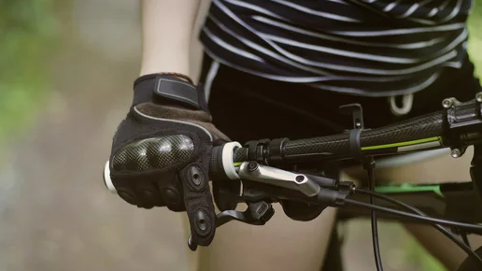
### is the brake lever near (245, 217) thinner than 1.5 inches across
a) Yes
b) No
a) Yes

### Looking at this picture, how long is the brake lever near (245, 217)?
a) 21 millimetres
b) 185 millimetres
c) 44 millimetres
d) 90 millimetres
d) 90 millimetres

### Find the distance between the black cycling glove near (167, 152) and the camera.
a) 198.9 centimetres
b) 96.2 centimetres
b) 96.2 centimetres

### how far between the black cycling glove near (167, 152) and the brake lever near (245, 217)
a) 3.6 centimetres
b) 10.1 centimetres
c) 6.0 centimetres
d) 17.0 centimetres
b) 10.1 centimetres

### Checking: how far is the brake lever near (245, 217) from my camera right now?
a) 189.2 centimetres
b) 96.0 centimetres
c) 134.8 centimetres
b) 96.0 centimetres

